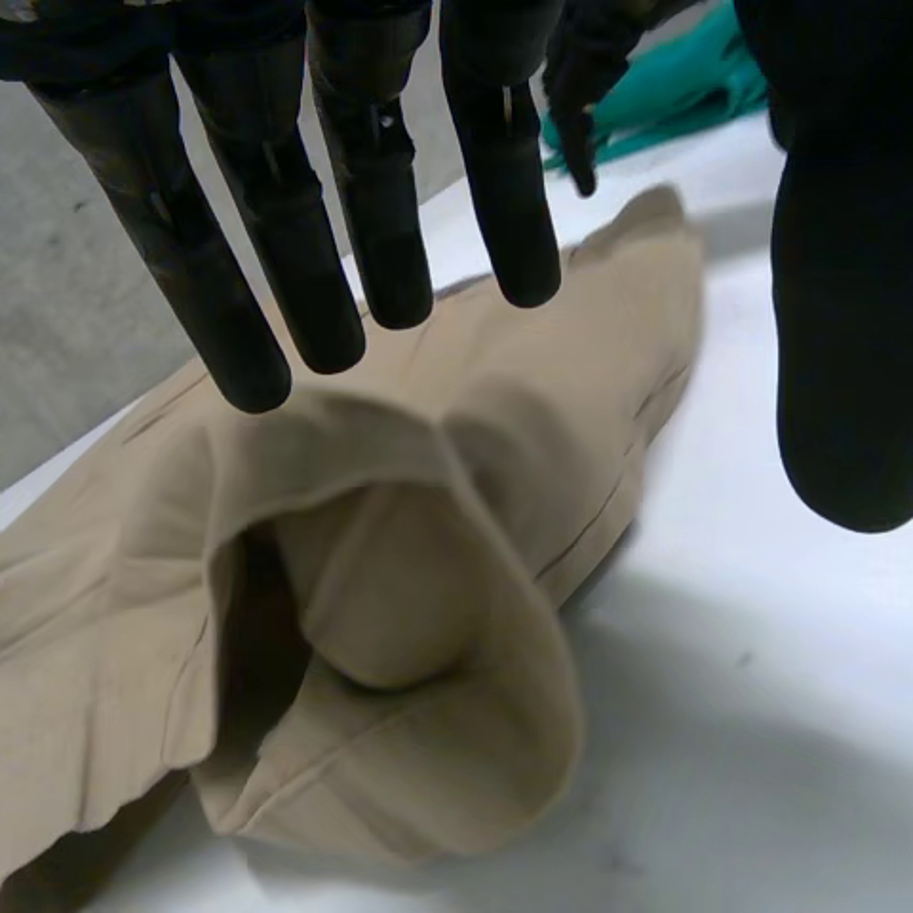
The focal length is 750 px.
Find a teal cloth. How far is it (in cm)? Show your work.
Location: (700, 80)
Endpoints: (650, 50), (686, 134)
Apparent size = sqrt((686 - 650)^2 + (134 - 50)^2) = 91 px
True size ≈ 7.3 cm
Depth = focal length * true size / apparent size = 750 * 7.3 / 91 = 60.2 cm
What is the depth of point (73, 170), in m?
0.660
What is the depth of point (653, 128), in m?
0.608
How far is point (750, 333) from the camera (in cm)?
32.0
